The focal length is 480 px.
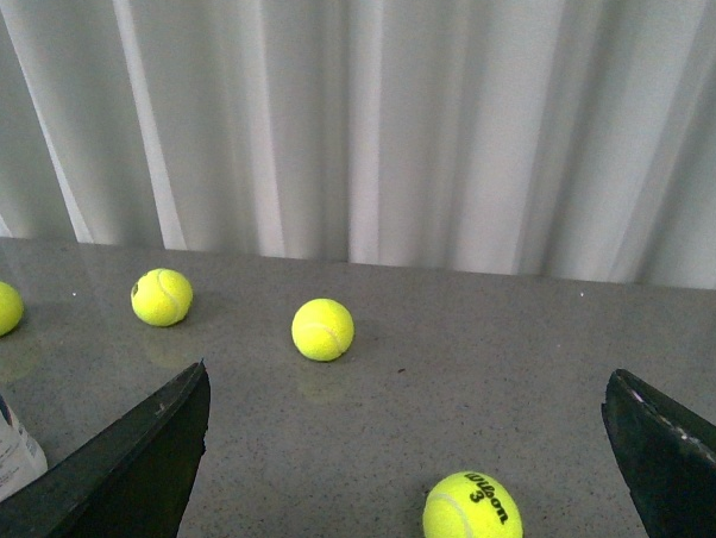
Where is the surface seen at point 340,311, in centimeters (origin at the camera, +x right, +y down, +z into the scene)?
(-1.9, 4.6, 51.3)

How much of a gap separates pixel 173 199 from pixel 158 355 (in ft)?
0.826

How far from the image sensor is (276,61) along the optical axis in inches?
22.49

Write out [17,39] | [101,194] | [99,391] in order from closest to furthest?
[99,391] < [17,39] < [101,194]

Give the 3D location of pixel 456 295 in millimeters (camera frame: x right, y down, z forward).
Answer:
(132, 36, 639)

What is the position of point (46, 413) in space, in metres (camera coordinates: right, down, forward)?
(-0.298, 0.139, 0.450)

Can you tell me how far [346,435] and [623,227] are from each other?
18.59 inches

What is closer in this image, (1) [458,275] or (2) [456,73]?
(2) [456,73]

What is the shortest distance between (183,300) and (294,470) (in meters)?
0.259

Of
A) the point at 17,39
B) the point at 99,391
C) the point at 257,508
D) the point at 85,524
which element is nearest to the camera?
the point at 85,524

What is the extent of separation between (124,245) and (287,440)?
19.15 inches

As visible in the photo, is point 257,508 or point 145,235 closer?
point 257,508

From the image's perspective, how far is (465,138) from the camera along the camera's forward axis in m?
0.619

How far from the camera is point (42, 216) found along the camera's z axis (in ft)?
2.454

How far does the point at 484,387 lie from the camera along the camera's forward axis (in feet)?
1.600

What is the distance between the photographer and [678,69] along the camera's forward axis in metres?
0.534

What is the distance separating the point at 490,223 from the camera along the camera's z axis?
0.664 metres

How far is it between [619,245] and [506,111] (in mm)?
252

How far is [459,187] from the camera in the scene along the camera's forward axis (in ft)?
2.150

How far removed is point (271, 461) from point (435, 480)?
5.53 inches

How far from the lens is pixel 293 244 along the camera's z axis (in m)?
0.712

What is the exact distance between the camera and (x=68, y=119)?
2.074 feet
